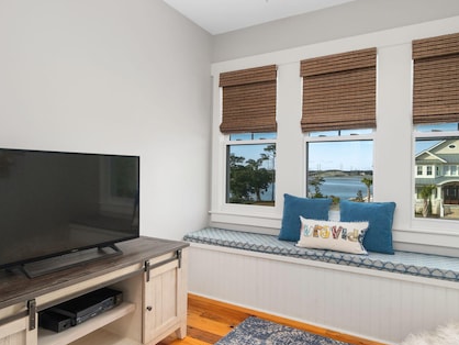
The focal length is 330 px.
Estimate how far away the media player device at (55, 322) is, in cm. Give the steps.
Edge pixels: (38, 314), (71, 324)
Physical size ≈ 17.9 cm
Size in the image = √((71 - 38)² + (324 - 314)²) = 34 px
Depth = focal length · physical size / size in the image = 330 · 17.9 / 34 = 173.7 cm
